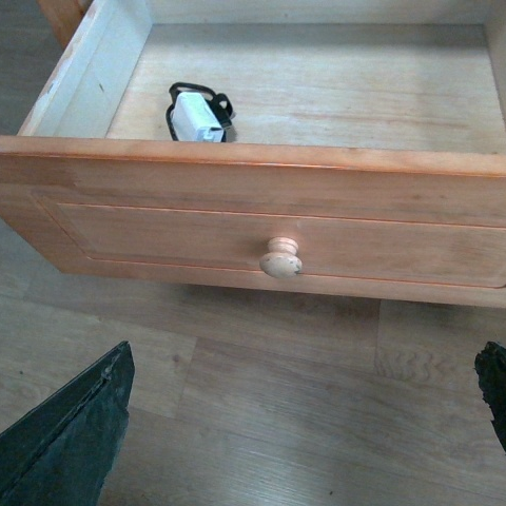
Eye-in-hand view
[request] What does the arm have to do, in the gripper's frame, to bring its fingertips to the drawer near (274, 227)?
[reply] 3 mm left; 35 mm down; 141 mm forward
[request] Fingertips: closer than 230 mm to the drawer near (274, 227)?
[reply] yes
